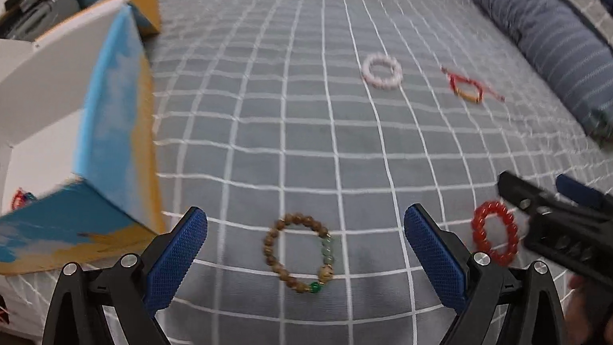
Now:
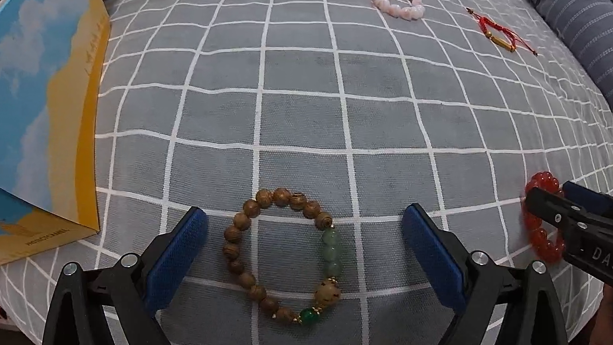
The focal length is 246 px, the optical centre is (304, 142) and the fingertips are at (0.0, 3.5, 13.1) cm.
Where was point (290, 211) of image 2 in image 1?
[303, 227]
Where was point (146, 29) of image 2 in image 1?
[189, 92]
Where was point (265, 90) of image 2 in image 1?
[286, 150]
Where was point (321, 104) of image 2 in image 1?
[322, 161]
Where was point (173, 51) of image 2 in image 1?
[217, 117]
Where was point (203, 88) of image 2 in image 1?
[243, 147]
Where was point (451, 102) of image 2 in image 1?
[413, 154]
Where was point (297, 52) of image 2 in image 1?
[306, 125]
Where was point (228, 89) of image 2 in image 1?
[261, 149]
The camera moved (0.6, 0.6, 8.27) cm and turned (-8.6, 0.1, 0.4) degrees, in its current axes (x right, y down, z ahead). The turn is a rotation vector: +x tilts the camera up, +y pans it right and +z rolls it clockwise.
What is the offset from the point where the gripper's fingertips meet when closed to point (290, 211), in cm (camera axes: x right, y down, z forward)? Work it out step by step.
Same point in image 1: (303, 227)
Lens distortion: too large to triangulate
Depth by eye ≈ 11.5 cm
Right of the camera = (x − centre x) × depth ÷ focal length = (290 − 304) × 11.5 ÷ 246 = -0.7 cm
Down from the camera = (y − centre y) × depth ÷ focal length = (211 − 142) × 11.5 ÷ 246 = 3.2 cm
Offset = (right, down, depth) − fingertips = (-0.7, 3.2, 11.5) − (0.0, 3.5, 13.1) = (-0.7, -0.3, -1.6) cm
Would closing now pinch that exact spot? yes
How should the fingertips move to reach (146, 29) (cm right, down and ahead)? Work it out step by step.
Same point in image 1: (189, 92)
Lens distortion: too large to triangulate
Depth by eye ≈ 17.5 cm
Right of the camera ≈ -14.7 cm
Down from the camera ≈ -10.5 cm
Offset = (right, down, depth) − fingertips = (-14.7, -10.5, 17.5) − (0.0, 3.5, 13.1) = (-14.7, -14.0, 4.4) cm
Would closing now pinch that exact spot? no
